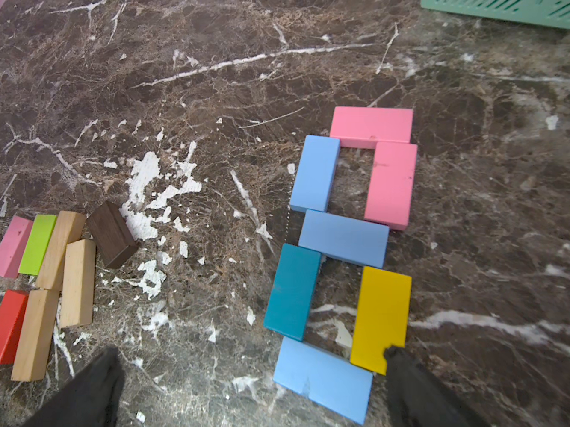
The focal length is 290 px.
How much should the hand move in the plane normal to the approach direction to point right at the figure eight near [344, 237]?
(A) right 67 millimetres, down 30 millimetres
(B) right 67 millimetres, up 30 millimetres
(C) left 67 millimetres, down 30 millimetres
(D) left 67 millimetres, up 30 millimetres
(A)
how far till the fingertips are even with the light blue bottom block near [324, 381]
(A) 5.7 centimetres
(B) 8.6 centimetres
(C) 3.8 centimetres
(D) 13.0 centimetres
(A)
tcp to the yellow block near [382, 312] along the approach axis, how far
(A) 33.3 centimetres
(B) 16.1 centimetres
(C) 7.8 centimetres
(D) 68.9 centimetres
(C)
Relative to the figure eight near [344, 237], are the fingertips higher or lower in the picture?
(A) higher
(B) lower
(B)
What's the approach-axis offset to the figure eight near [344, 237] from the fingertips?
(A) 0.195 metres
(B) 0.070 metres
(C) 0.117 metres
(C)
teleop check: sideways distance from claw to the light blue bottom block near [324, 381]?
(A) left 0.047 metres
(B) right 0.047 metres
(B)
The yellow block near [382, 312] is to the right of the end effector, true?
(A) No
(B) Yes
(B)
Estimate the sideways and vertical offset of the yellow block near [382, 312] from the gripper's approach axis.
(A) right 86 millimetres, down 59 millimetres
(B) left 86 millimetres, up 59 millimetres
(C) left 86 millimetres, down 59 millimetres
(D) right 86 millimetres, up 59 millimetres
(A)
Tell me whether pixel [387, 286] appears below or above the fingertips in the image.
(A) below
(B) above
(B)
